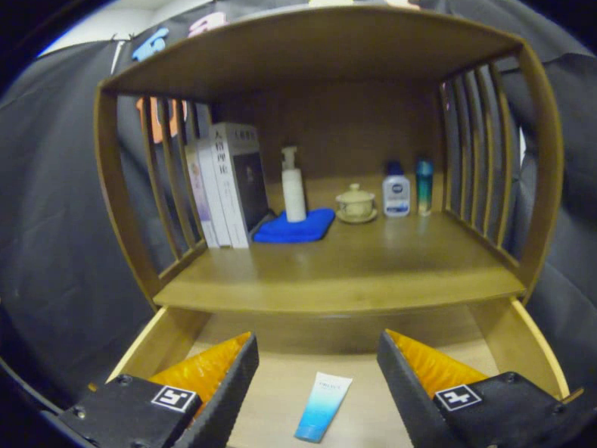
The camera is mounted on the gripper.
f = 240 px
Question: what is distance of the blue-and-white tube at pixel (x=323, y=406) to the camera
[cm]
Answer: The blue-and-white tube at pixel (x=323, y=406) sits about 21.4 cm away.

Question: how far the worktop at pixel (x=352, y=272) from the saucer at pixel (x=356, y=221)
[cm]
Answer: Around 18.6 cm, point to point.

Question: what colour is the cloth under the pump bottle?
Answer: bright blue

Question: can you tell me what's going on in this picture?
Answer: a two-fingered gripper is reaching toward an open drawer with a tube in it, below a wooden shelf holding books, bottles, a folded cloth and a lidded cup.

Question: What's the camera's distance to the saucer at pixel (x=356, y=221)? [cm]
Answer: Maybe 48.4 cm.

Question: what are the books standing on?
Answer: a wooden shelf

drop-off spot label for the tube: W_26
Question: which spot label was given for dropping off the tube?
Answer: the tube's drop-off spot is labelled W_26.

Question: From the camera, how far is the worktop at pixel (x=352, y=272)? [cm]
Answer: It's 32.3 cm away.

